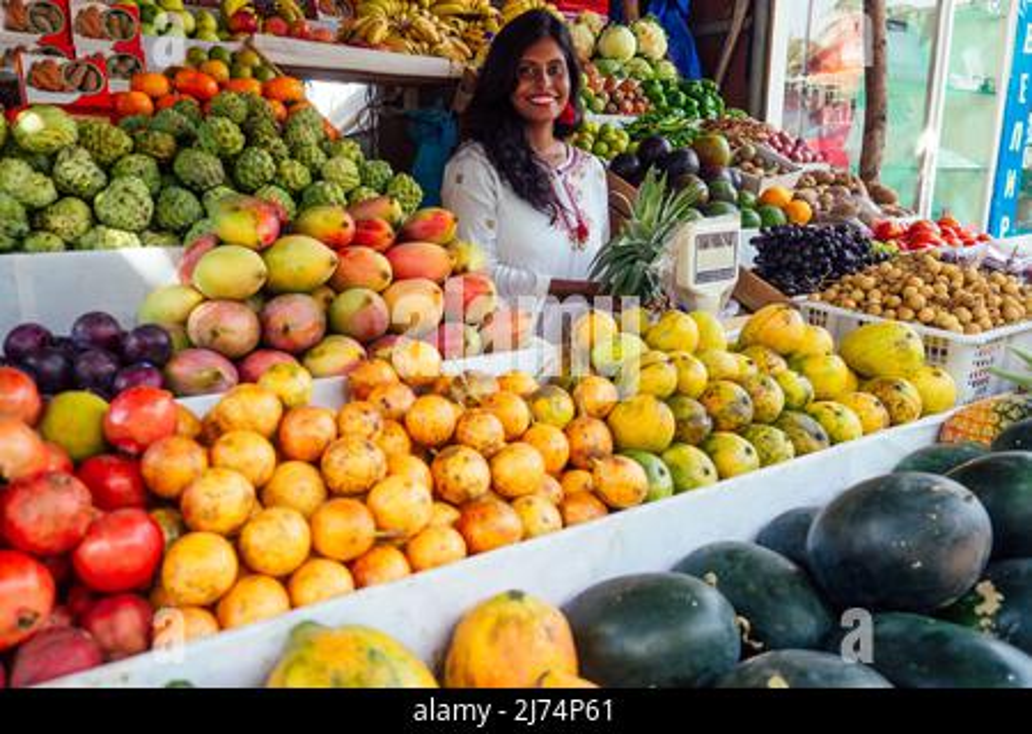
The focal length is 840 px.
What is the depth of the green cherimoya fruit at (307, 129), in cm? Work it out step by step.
Edges: (283, 129), (325, 129)
True size ~ 14.4 cm
Size in pixels = 325 - 283 = 42 px
Distance = focal length * true size / size in pixels = 840 * 14.4 / 42 = 288.0 cm
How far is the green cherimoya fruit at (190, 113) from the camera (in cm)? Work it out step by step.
Edges: (176, 101), (202, 120)
True size ~ 10.7 cm
Size in pixels = sqrt((202 - 176)**2 + (120 - 101)**2) = 32 px
Distance = focal length * true size / size in pixels = 840 * 10.7 / 32 = 280.9 cm
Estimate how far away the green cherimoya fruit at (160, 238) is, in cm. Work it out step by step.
Edges: (140, 238), (180, 239)
True size ~ 12.0 cm
Size in pixels = sqrt((180 - 140)**2 + (239 - 238)**2) = 40 px
Distance = focal length * true size / size in pixels = 840 * 12.0 / 40 = 252.0 cm
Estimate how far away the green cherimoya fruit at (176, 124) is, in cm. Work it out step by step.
Edges: (154, 114), (194, 135)
True size ~ 14.5 cm
Size in pixels = sqrt((194 - 154)**2 + (135 - 114)**2) = 45 px
Distance = focal length * true size / size in pixels = 840 * 14.5 / 45 = 270.7 cm
